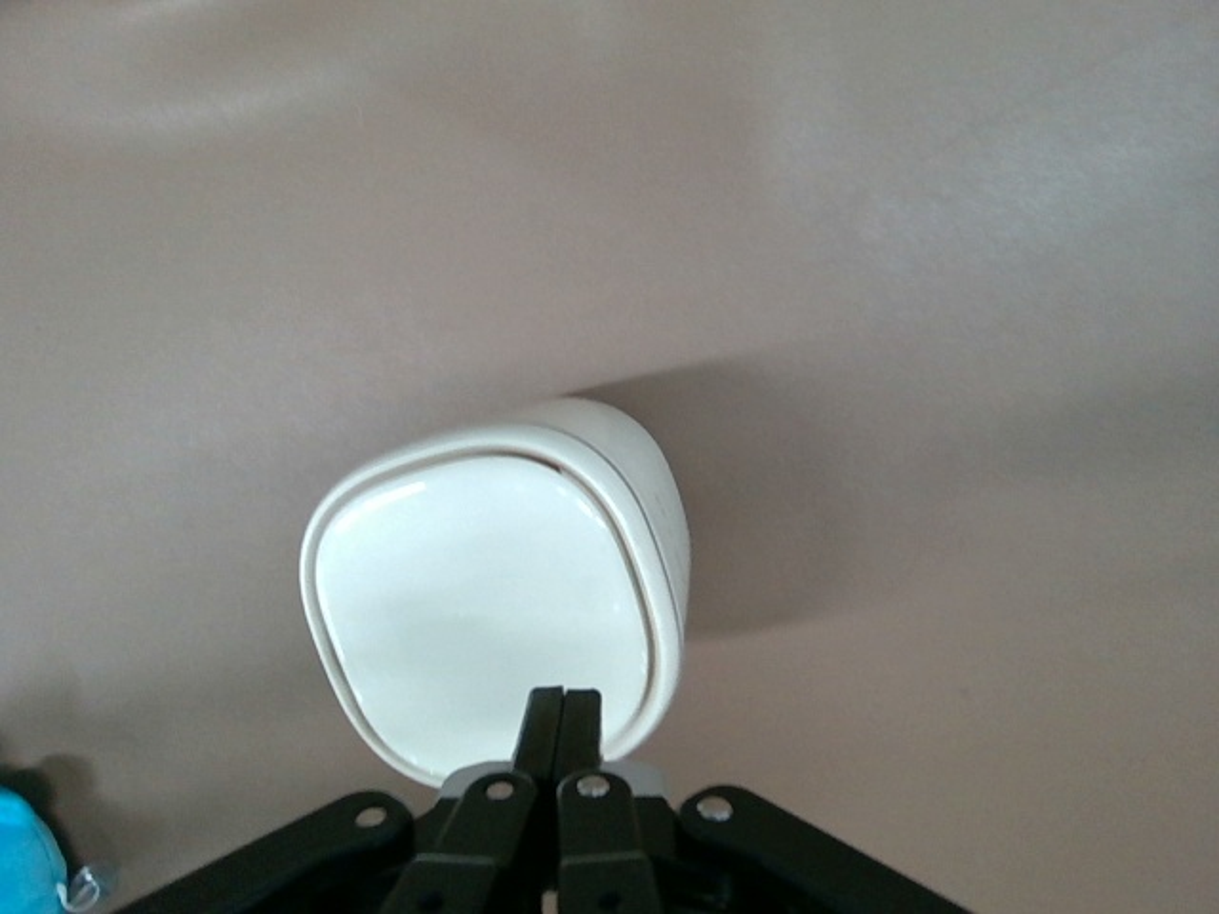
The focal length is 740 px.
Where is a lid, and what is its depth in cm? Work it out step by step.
Location: (480, 570)
Opposite edges: (322, 654), (661, 560)
Apparent size = sqrt((661 - 322)^2 + (654 - 560)^2) = 352 px
Actual size: about 12.4 cm
Distance from the camera = focal length * actual size / apparent size = 740 * 12.4 / 352 = 26.1 cm
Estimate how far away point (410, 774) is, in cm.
26.3
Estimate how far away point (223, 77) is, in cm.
35.2
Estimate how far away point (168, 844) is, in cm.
46.0
